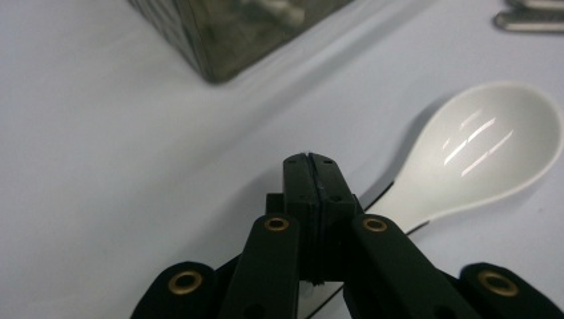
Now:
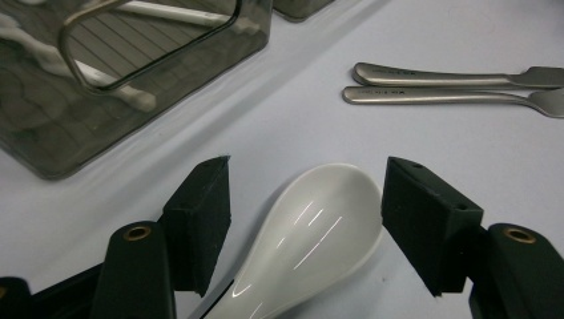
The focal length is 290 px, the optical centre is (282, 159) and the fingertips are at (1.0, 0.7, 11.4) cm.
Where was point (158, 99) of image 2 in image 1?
[307, 14]
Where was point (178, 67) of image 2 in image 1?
out of view
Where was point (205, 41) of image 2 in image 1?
out of view
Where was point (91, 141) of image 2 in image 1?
[251, 48]
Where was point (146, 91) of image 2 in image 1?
[297, 4]
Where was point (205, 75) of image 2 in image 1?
out of view
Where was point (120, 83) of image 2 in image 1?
out of view
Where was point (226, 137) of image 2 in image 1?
[369, 58]
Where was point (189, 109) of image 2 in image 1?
[329, 29]
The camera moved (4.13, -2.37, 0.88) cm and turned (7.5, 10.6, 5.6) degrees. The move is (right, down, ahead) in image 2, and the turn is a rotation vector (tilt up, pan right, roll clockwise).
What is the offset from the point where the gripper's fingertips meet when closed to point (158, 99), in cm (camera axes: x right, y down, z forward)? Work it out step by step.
In image 1: (307, 14)
Lens distortion: small
With the camera's turn undone = (307, 14) rotated by (-7.5, -10.6, -5.6) degrees = (241, 59)
Disparity in x = 241 - 158 = 83 px
Pixels from centre = 241 - 282 = -41 px
Depth = (focal length · move right - pixels from centre · move ahead) / disparity = (290 · 4.13 - (-41) · 0.88) / 83 = (1197.7 - (-36.08)) / 83 = 1233.78 / 83 = 14.9 cm
Right of the camera = (x - centre x) · depth / focal length = (158 - 282) · 14.9 / 290 = -6.4 cm
Down from the camera = (y - centre y) · depth / focal length = (99 - 159) · 14.9 / 290 = -3.1 cm
Offset = (right, down, depth) - fingertips = (-6.4, -3.1, 14.9) - (1.0, 0.7, 11.4) = (-7.4, -3.8, 3.5) cm
Between the fingers? no
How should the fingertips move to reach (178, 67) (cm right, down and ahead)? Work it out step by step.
In image 1: out of view, so can't triangulate
Estimated depth ≈ 14.3 cm
Right of the camera = (x - centre x) · depth / focal length = (178 - 282) · 14.3 / 290 = -5.1 cm
Down from the camera = (y - centre y) · depth / focal length = (67 - 159) · 14.3 / 290 = -4.5 cm
Offset = (right, down, depth) - fingertips = (-5.1, -4.5, 14.3) - (1.0, 0.7, 11.4) = (-6.1, -5.2, 2.9) cm
Between the fingers? no
